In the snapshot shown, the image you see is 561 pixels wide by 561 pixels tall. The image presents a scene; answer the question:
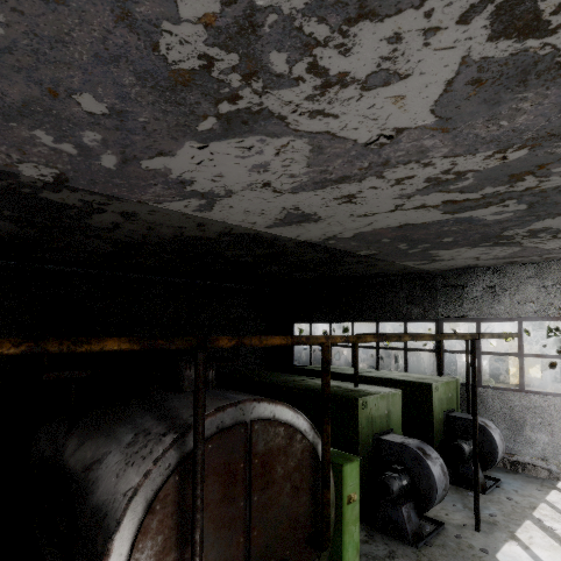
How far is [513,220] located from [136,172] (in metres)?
7.33

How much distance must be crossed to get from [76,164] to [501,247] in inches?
406

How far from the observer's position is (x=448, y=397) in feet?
40.4

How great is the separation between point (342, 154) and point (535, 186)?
341 centimetres

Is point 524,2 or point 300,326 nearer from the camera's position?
point 524,2

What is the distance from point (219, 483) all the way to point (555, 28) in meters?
5.24

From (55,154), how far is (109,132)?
1100 mm

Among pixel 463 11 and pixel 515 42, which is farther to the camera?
pixel 515 42

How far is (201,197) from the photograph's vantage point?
21.3ft

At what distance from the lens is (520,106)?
4008 millimetres

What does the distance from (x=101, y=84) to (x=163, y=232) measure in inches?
213

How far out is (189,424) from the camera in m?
4.15

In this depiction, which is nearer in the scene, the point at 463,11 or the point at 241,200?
the point at 463,11

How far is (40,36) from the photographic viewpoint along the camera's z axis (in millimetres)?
2956

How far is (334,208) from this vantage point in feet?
23.5

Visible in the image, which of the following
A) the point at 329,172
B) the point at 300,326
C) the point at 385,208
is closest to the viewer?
the point at 329,172

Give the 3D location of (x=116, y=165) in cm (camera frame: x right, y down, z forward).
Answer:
(-229, -158, 523)

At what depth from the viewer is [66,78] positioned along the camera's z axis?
11.3 ft

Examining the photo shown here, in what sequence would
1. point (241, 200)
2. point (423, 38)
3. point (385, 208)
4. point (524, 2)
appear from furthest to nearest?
point (385, 208) > point (241, 200) > point (423, 38) > point (524, 2)

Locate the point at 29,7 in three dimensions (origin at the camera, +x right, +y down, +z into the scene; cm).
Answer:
(-178, -192, 270)

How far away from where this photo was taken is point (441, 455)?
11.7m

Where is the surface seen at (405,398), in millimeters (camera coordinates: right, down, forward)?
(4089, 3913, 12190)

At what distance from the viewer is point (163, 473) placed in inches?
150
